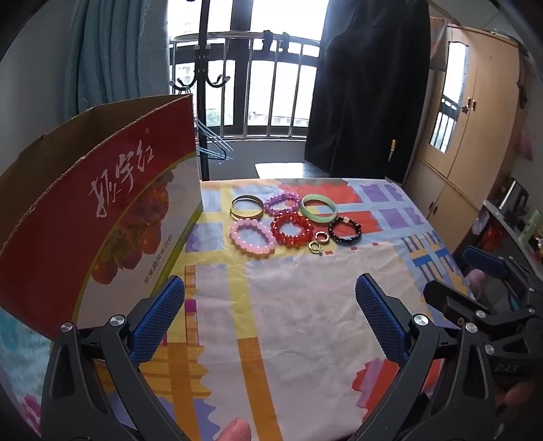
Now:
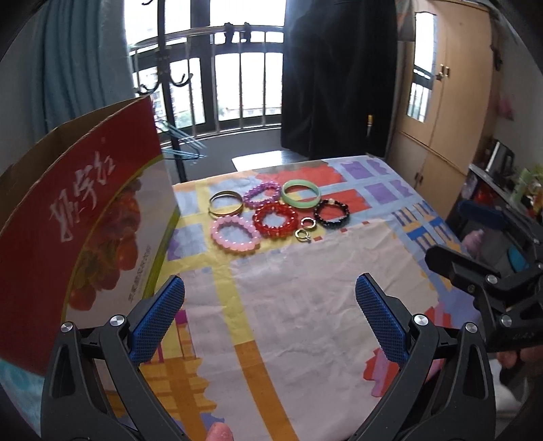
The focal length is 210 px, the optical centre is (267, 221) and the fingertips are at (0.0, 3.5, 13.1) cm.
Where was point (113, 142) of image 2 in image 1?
[155, 134]
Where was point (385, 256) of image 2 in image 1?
[389, 278]
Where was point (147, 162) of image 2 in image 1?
[181, 157]
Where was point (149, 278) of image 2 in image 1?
[166, 266]
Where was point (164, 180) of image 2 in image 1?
[193, 177]
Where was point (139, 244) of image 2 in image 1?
[162, 232]
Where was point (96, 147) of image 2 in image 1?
[140, 136]
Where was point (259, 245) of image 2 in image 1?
[274, 250]
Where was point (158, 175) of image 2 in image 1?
[189, 172]
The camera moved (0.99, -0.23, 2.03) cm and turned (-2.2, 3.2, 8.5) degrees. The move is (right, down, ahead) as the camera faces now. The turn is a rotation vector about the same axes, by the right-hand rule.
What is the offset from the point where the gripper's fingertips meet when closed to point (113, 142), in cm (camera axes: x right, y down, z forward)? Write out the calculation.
Match in image 1: (155, 134)
Lens distortion: too large to triangulate
Depth ≈ 15.0 cm
Right of the camera ≈ -14.8 cm
Down from the camera ≈ -7.6 cm
Offset = (right, down, depth) - fingertips = (-14.8, -7.6, 15.0) - (0.0, 3.5, 13.1) = (-14.8, -11.1, 1.9) cm
If I closed now, would that point be between the fingertips? no
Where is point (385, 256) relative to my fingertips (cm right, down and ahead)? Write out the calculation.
Match in image 1: (389, 278)
Lens distortion: too large to triangulate
Depth ≈ 29.4 cm
Right of the camera ≈ 18.6 cm
Down from the camera ≈ 5.5 cm
Offset = (right, down, depth) - fingertips = (18.6, 5.5, 29.4) - (0.0, 3.5, 13.1) = (18.6, 2.0, 16.3) cm
If I closed now, would that point be between the fingertips? no
